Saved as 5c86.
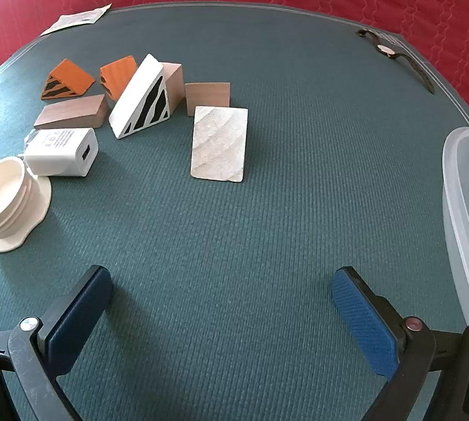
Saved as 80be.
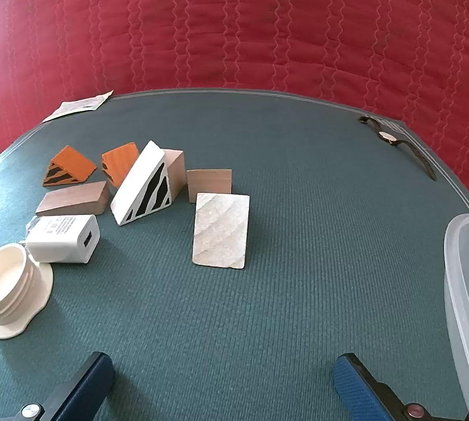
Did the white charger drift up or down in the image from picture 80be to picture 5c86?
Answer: up
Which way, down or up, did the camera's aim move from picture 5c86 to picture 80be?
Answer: up
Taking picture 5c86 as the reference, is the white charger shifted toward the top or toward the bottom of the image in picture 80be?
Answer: toward the bottom
